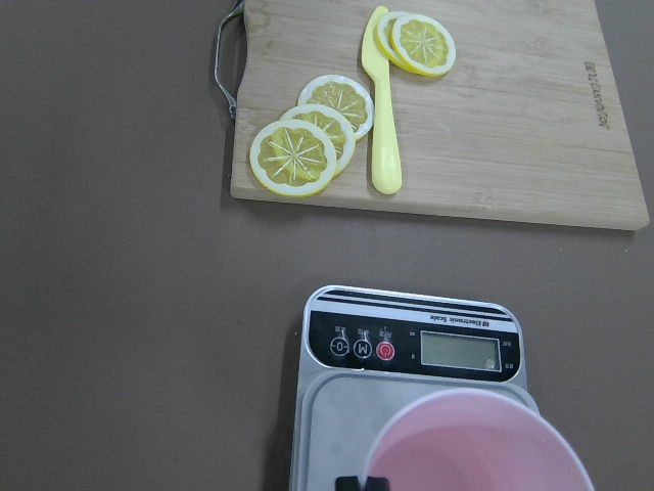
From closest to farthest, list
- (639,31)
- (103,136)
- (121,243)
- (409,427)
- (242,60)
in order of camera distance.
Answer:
(409,427) → (121,243) → (103,136) → (242,60) → (639,31)

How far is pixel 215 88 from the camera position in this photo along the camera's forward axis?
35.7 centimetres

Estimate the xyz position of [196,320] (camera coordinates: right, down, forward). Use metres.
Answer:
(-0.082, 0.045, 0.298)

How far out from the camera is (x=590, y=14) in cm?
44.7

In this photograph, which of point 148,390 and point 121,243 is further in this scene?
point 121,243

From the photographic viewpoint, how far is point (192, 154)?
13.21 inches

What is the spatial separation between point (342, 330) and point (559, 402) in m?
0.165

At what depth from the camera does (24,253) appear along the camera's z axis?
0.291 metres

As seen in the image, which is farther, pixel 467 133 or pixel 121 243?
pixel 467 133

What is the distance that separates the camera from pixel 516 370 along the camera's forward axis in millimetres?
307

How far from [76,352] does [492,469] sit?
0.767 feet

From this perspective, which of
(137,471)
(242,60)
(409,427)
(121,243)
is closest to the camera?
(409,427)

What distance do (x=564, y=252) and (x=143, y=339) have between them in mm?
311

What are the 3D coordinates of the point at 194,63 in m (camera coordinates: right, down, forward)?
(-0.101, -0.140, 0.361)

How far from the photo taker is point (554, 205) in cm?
36.4

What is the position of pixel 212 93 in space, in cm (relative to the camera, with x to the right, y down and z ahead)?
(-8.6, -11.6, 35.5)

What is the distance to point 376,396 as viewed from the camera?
268 mm

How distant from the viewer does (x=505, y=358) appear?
30.8 cm

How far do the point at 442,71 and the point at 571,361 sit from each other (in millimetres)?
239

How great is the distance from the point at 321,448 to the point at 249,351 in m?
0.077

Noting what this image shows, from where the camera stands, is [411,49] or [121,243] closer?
[121,243]

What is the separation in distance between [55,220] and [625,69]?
1.667 ft

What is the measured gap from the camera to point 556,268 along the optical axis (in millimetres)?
363
